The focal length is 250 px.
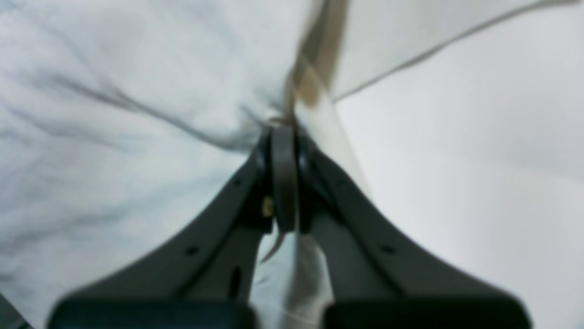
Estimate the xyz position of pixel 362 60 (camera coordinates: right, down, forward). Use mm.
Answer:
(36, -54, 129)

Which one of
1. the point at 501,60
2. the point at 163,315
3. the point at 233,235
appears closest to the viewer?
the point at 163,315

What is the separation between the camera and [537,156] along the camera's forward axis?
126 mm

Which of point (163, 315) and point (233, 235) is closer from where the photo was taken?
point (163, 315)

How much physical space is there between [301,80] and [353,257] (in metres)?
0.087

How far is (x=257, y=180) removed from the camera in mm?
90

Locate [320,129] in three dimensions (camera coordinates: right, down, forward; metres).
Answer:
(0.014, -0.018, 0.126)

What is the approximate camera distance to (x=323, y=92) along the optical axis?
0.124m

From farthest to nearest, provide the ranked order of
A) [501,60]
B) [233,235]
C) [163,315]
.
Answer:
[501,60], [233,235], [163,315]

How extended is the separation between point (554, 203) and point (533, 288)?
51mm

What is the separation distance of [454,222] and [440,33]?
0.100 metres

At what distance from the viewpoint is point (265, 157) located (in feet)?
0.318

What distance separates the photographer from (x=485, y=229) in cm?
13.7

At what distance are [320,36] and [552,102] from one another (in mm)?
118

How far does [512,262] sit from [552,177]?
5.0 cm

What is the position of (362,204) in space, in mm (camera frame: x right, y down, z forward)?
(21, 12, 75)

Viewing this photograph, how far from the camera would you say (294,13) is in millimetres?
118

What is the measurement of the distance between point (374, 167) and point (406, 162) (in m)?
0.017

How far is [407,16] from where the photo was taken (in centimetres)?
12.2

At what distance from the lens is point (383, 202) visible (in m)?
0.142

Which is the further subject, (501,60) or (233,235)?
(501,60)

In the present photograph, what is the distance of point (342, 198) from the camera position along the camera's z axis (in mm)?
77
